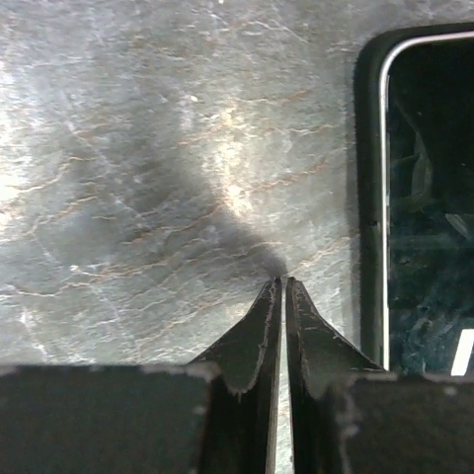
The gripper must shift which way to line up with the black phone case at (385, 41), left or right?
right
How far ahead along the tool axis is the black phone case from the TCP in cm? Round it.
5
